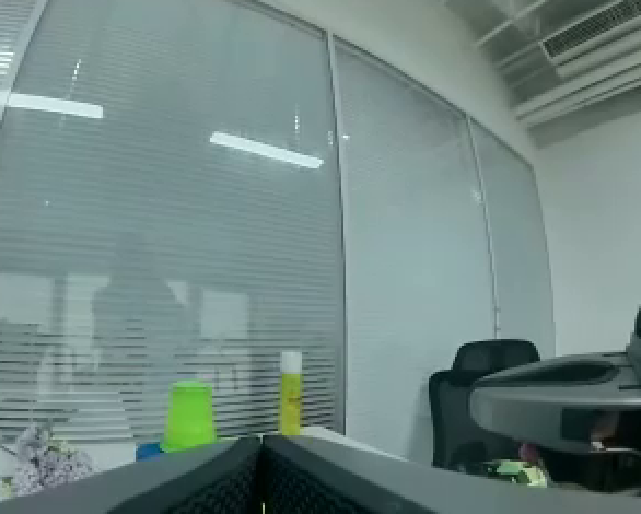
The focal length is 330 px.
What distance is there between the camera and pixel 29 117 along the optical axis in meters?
0.610

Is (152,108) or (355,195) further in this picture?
(355,195)

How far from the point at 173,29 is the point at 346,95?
0.723 metres

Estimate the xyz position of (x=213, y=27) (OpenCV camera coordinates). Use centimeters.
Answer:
(-34.2, -82.2, 100.5)

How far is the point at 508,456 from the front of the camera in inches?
39.14

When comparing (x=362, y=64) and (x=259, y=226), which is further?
(x=362, y=64)

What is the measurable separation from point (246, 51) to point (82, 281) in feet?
3.125

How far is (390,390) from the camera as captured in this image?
1.197m

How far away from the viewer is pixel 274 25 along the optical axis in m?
1.183

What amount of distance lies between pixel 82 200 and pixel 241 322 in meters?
0.532

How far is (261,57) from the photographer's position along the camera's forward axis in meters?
1.102

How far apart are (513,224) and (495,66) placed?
5.323 feet

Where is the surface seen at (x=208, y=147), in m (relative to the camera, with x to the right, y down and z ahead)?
(-0.318, -0.328, 0.913)

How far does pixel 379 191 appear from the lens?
1338mm

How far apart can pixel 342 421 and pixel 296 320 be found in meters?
0.385

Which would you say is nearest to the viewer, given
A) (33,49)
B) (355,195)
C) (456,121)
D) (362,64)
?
(33,49)

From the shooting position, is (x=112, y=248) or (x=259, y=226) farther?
(x=259, y=226)

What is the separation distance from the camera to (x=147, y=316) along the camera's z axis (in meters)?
0.728

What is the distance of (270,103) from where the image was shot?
1.083 meters

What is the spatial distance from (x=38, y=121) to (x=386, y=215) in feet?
3.967

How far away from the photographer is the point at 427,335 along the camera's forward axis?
1377 millimetres

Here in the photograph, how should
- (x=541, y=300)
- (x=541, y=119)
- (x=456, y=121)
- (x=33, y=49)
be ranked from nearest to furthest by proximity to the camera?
(x=33, y=49) → (x=456, y=121) → (x=541, y=300) → (x=541, y=119)

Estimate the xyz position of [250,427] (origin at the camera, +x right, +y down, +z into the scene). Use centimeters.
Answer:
(-18.3, 48.0, 84.0)
